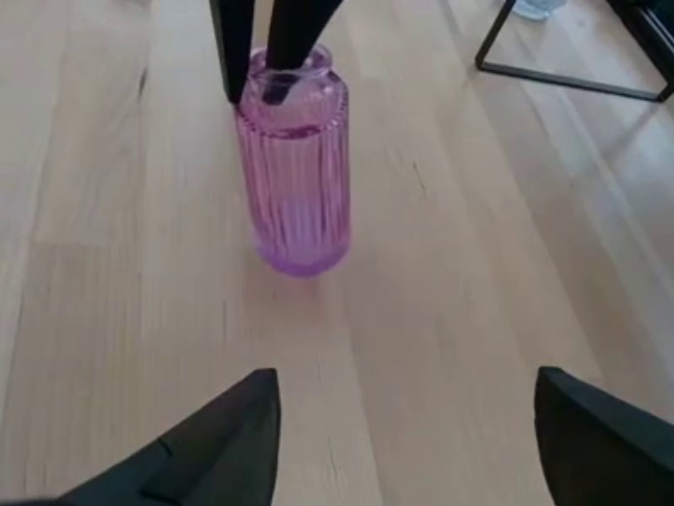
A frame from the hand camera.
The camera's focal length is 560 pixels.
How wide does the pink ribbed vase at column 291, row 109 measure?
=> 0.042 metres
